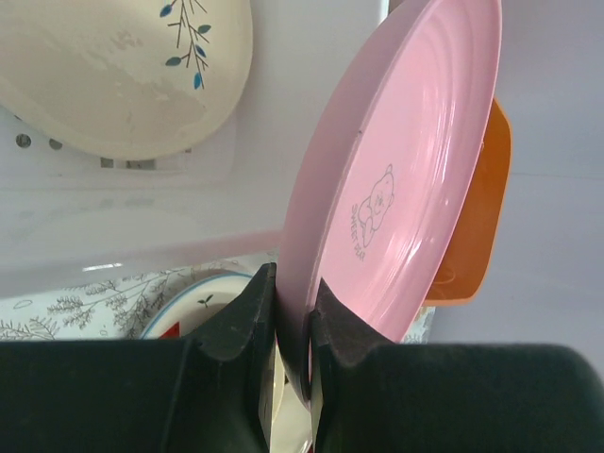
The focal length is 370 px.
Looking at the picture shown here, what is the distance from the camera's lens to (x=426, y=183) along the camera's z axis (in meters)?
0.23

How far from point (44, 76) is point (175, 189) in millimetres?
122

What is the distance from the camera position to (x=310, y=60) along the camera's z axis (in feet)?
0.94

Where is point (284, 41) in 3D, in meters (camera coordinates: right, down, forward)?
(-0.008, -0.155, 0.301)

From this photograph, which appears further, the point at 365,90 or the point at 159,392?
the point at 365,90

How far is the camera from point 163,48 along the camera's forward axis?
27.6cm

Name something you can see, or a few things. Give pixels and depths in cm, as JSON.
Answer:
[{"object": "pink plate", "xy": [396, 189], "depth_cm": 20.1}]

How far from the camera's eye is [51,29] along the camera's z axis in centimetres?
22.9

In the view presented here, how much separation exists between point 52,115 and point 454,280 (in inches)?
21.76

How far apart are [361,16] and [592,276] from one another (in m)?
0.82

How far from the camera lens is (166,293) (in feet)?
1.18

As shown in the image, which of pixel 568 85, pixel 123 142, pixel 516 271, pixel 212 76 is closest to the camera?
pixel 123 142

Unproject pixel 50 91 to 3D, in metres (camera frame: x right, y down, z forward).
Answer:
(-0.157, -0.089, 0.235)

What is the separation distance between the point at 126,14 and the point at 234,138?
0.424 feet

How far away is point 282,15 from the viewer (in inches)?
11.70

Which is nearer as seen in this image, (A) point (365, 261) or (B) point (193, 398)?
(B) point (193, 398)

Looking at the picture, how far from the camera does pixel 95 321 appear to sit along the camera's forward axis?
1.031 ft

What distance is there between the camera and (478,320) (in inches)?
35.38
